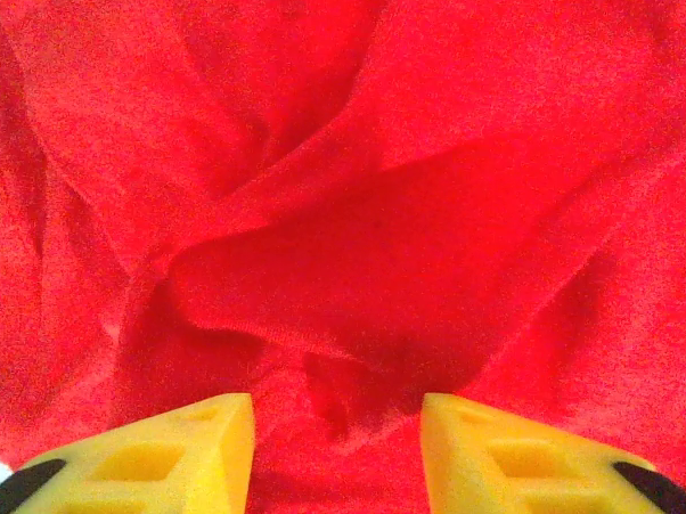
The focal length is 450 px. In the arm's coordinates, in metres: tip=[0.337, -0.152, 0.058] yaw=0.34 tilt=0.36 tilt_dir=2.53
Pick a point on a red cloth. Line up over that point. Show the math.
Red cloth: pixel (341, 197)
Going straight down, the gripper lands at: (348, 390)
Offset right in the image ≈ -0.002 m
Offset up in the image ≈ 0.045 m
Image right, in the arm's axes = (cos(yaw), sin(yaw)) = (cos(0.34), sin(0.34)) = (0.943, 0.333)
Image up, in the arm's axes = (-sin(yaw), cos(yaw)) = (-0.333, 0.943)
Move = offset right × image right + offset up × image up = -0.002 × (0.943, 0.333) + 0.045 × (-0.333, 0.943) = (-0.017, 0.042) m
Target = tip + move = (0.337, -0.152) + (-0.017, 0.042) = (0.320, -0.110) m
Distance to move = √((-0.017)² + 0.042²) = 0.045 m
Lined up already (within 0.02 m)? 0.045 ≥ 0.02, so no
